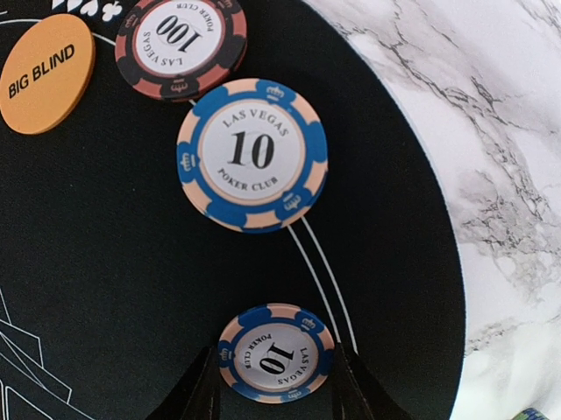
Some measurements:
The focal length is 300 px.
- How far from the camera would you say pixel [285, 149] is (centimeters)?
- Its depth is about 7.7 cm.
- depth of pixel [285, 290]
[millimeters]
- I'd estimate 93 mm.
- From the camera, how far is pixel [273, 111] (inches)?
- Around 3.0 in.
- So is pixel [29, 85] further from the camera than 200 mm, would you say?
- no
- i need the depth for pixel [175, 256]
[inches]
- The camera is 3.6 in from pixel [175, 256].
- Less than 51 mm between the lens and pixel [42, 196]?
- no
